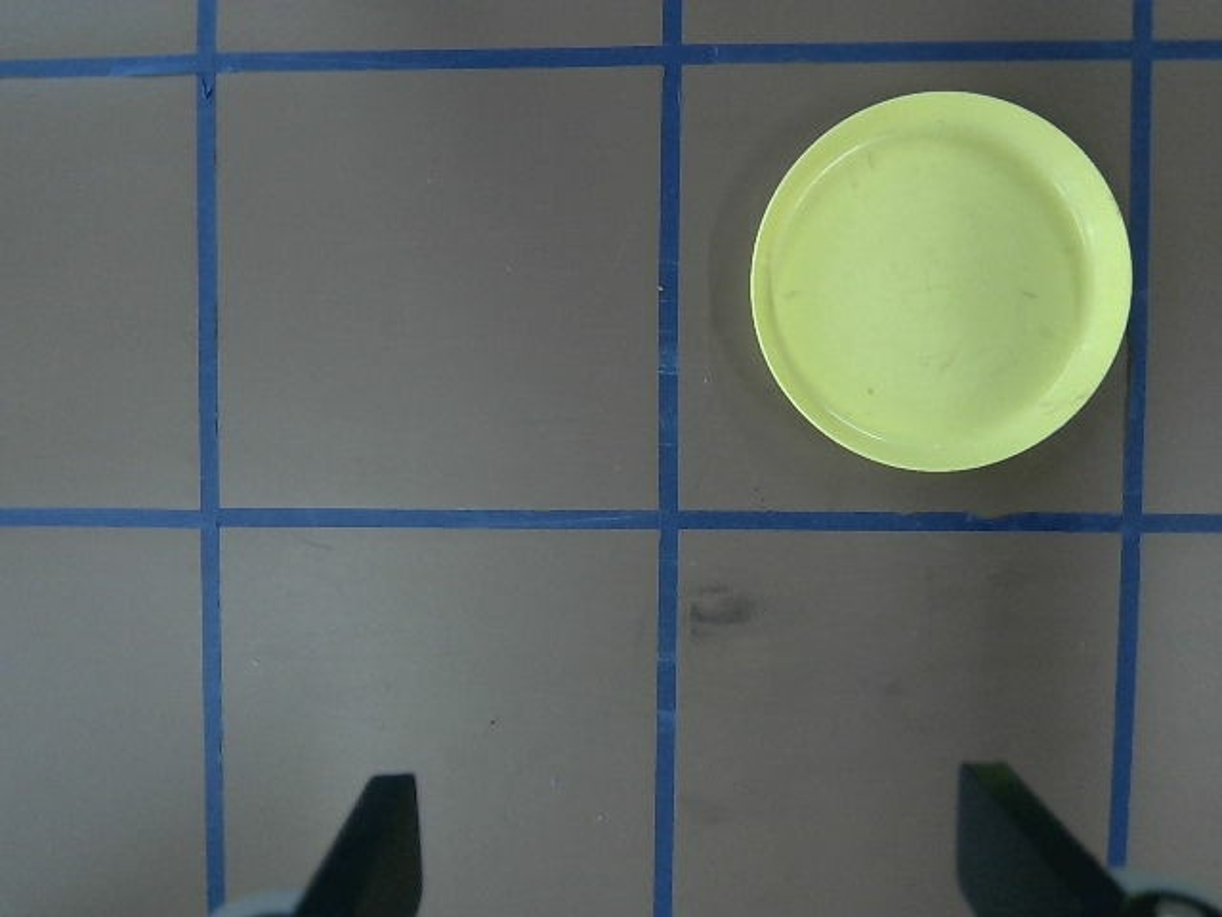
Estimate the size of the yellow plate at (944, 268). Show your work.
Real size ≈ 18.4 cm
Opposite edges: (856, 451), (1026, 111)
Size in pixels = √((1026 - 856)² + (451 - 111)²) = 380 px
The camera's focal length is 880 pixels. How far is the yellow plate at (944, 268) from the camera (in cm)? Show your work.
Distance = focal length × real size / size in pixels = 880 × 18.4 / 380 = 42.6 cm
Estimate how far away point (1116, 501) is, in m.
0.455
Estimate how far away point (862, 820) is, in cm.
47.0
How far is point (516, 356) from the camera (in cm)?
46.2
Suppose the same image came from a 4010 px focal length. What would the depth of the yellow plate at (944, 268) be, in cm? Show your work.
Distance = focal length × real size / size in pixels = 4010 × 18.4 / 380 = 194.2 cm
